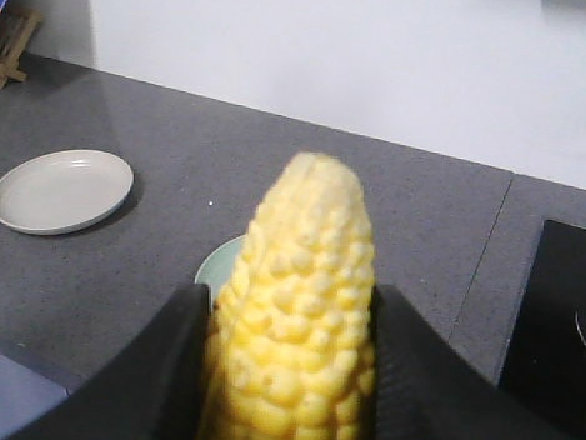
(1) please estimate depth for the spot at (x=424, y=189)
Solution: It's 0.923 m away.
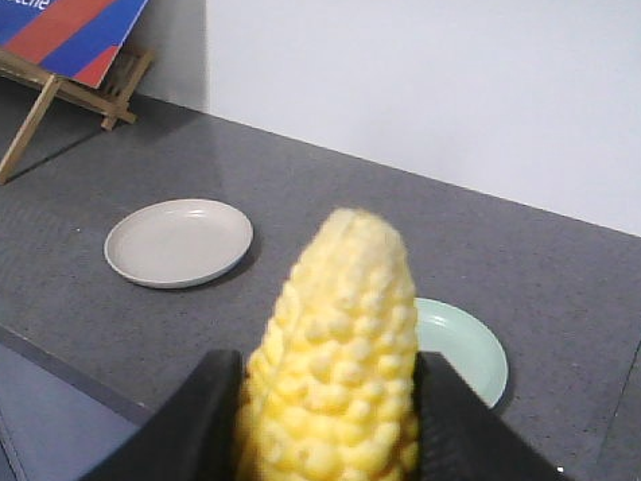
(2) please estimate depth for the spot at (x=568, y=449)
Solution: It's 0.651 m away.
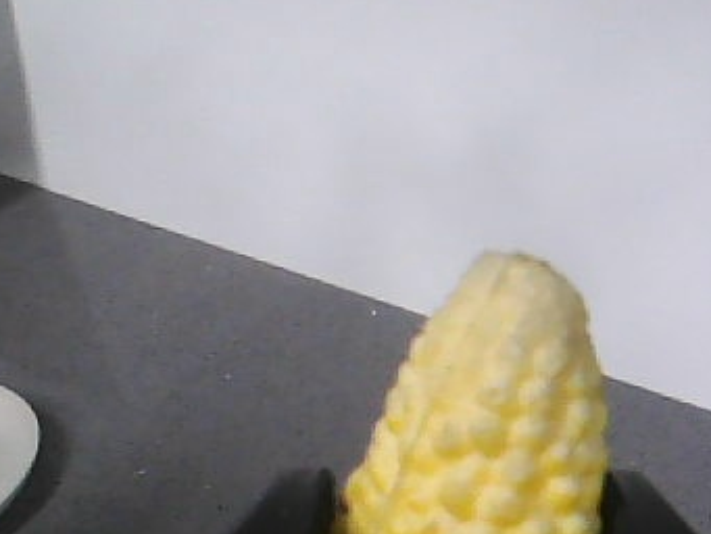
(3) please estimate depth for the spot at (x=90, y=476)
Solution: It's 0.797 m away.
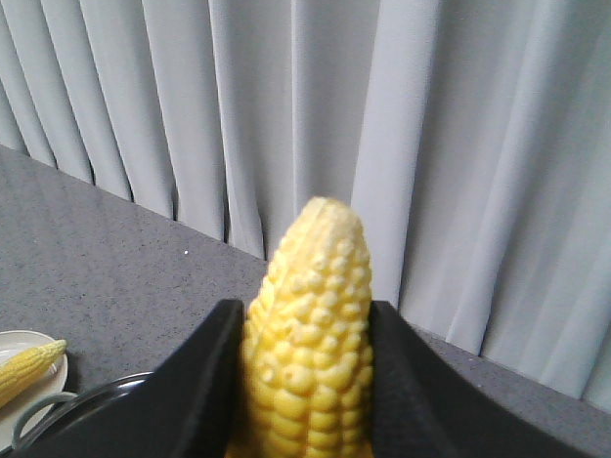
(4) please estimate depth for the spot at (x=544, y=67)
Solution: It's 0.444 m away.
